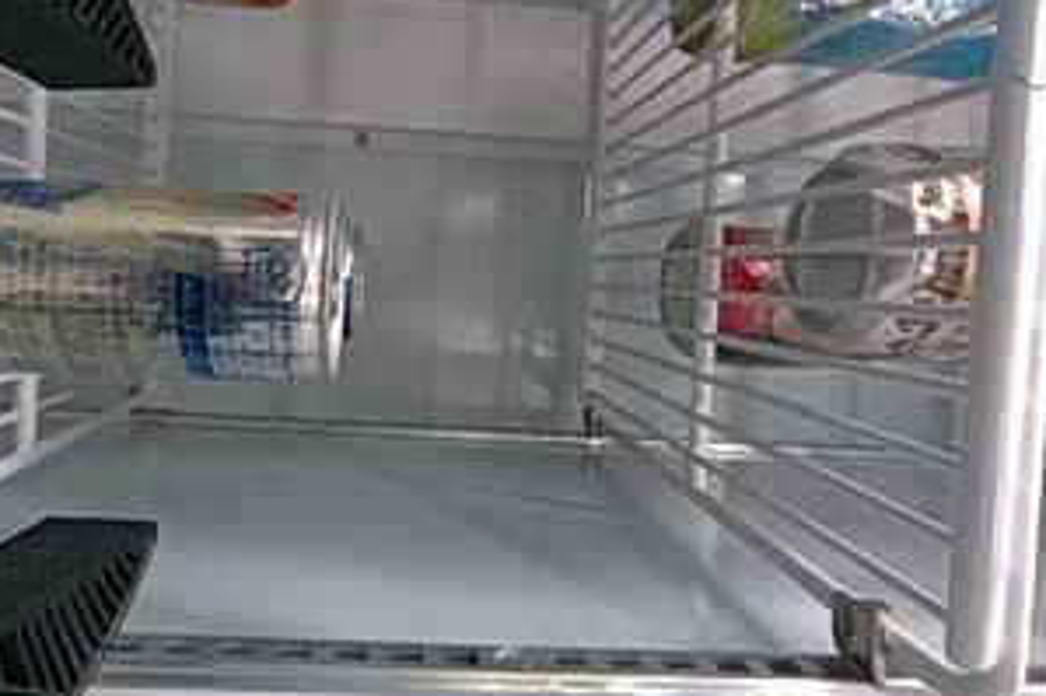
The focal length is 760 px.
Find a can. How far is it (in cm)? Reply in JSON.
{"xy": [131, 285], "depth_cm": 19.0}
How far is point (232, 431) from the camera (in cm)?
45.0
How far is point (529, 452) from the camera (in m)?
0.437
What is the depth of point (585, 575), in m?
0.258
